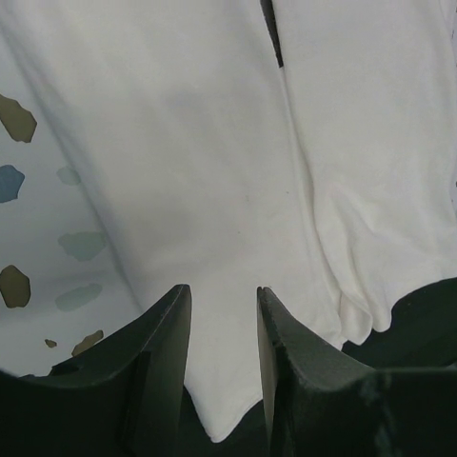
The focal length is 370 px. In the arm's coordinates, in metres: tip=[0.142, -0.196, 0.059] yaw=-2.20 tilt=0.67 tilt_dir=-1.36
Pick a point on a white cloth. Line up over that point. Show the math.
White cloth: pixel (162, 94)
Going straight down, the gripper lands at: (178, 246)
Offset right in the picture ~ -0.005 m
Offset up in the picture ~ 0.073 m
Picture right, in the arm's axes = (cos(yaw), sin(yaw)) = (cos(-2.20), sin(-2.20)) = (-0.589, -0.808)
Picture up, in the arm's axes = (-sin(yaw), cos(yaw)) = (0.808, -0.589)
Move = offset right * picture right + offset up * picture up = -0.005 * (-0.589, -0.808) + 0.073 * (0.808, -0.589) = (0.062, -0.039) m
Goal = tip + move = (0.142, -0.196) + (0.062, -0.039) = (0.204, -0.235) m
Length of the move = sqrt(0.062**2 + (-0.039)**2) = 0.073 m
Already lined up (within 0.02 m)? 0.073 >= 0.02, so no
